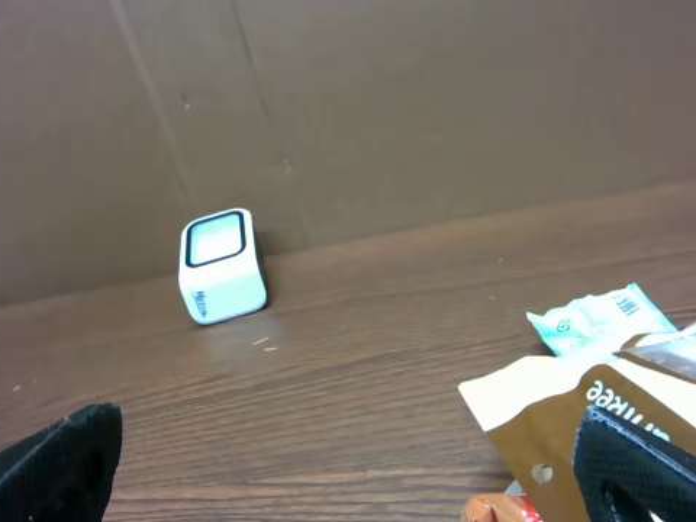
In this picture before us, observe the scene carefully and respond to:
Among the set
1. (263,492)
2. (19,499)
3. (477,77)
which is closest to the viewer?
(19,499)

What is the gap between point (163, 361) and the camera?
19.36 inches

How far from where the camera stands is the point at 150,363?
1.626ft

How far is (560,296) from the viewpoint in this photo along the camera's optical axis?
0.422m

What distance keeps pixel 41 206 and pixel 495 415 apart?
2.364 feet

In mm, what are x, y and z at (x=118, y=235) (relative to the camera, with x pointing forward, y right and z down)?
(702, -345, -38)

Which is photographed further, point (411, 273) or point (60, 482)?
point (411, 273)

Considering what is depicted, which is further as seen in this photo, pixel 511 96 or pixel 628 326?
pixel 511 96

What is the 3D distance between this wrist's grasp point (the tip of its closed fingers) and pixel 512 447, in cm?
14.4

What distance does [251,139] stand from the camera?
0.613 m

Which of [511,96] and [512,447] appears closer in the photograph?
[512,447]

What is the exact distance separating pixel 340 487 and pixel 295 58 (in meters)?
0.471

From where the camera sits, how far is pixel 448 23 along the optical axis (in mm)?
527

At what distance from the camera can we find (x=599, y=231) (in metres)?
0.507

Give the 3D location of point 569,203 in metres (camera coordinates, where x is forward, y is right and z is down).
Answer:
(0.584, 0.275, -0.071)

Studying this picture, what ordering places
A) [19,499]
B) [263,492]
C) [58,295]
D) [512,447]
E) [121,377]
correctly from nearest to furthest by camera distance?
[19,499], [512,447], [263,492], [121,377], [58,295]

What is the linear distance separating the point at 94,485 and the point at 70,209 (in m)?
0.716

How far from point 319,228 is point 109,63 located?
0.340 metres

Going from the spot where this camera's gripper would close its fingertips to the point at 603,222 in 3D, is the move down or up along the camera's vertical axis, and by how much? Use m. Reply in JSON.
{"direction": "up", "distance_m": 0.077}

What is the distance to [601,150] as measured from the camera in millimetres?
570

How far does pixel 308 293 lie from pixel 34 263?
0.497 meters

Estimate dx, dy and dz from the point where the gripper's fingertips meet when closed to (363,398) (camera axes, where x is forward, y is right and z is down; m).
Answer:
(0.276, 0.013, 0.073)

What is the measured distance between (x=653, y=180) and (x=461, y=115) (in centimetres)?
25.3

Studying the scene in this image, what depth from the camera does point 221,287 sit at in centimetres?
52.5

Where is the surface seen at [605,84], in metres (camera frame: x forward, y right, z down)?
(0.537, 0.296, -0.203)

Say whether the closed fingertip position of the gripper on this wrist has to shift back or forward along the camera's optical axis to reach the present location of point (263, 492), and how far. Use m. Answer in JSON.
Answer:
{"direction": "forward", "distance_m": 0.218}

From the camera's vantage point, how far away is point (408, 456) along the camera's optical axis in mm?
311
